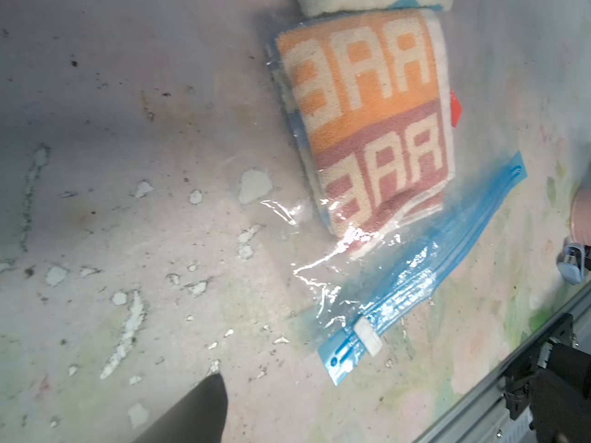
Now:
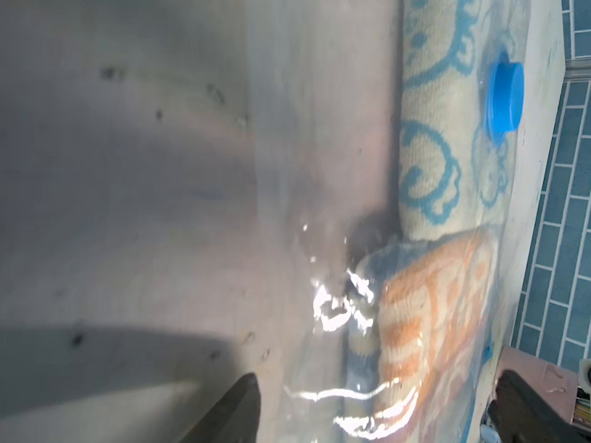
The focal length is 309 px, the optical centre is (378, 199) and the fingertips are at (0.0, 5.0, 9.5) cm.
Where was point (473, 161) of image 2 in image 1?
out of view
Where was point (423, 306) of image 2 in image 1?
[314, 54]
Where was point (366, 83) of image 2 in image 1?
out of view
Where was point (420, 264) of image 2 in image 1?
[311, 27]
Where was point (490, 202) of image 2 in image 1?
out of view
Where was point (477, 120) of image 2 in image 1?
out of view
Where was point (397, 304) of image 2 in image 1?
[288, 53]
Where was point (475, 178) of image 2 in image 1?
out of view
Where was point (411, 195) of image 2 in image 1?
out of view
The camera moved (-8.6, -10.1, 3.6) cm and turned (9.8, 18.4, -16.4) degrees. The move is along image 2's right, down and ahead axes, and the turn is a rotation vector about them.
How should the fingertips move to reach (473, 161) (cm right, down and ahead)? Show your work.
In image 1: out of view, so can't triangulate
Estimated depth ≈ 15.9 cm
Right of the camera ≈ 4.9 cm
Down from the camera ≈ -1.8 cm
From the fingertips = (right, down, depth) - fingertips = (4.9, -1.8, 15.9) - (0.0, 5.0, 9.5) = (4.9, -6.8, 6.4) cm
If I closed now, would that point be between the fingertips? no
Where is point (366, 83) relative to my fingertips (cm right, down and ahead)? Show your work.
In image 1: out of view, so can't triangulate
Estimated depth ≈ 12.2 cm
Right of the camera ≈ -0.5 cm
Down from the camera ≈ -4.3 cm
From the fingertips = (right, down, depth) - fingertips = (-0.5, -4.3, 12.2) - (0.0, 5.0, 9.5) = (-0.5, -9.3, 2.7) cm
If I closed now, would that point be between the fingertips? no
